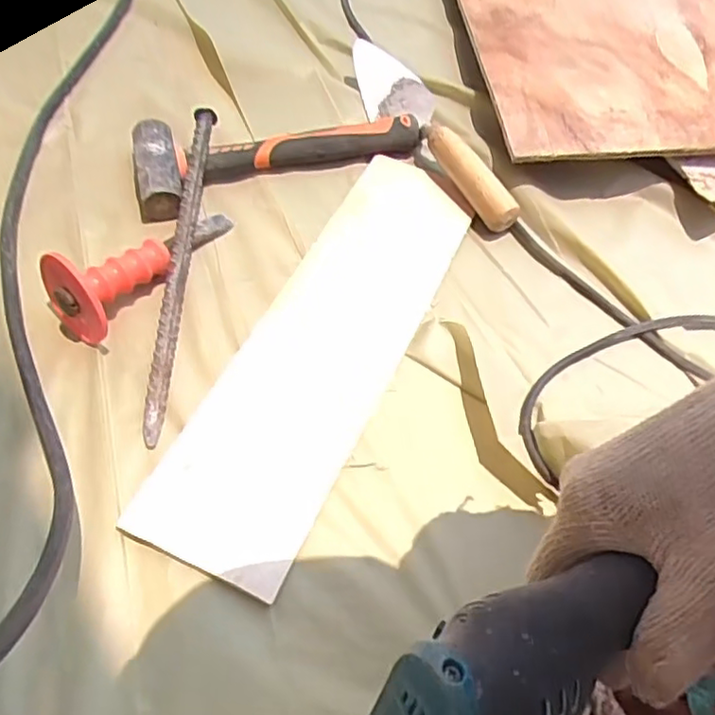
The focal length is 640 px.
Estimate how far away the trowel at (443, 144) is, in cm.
65.1
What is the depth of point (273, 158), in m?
0.61
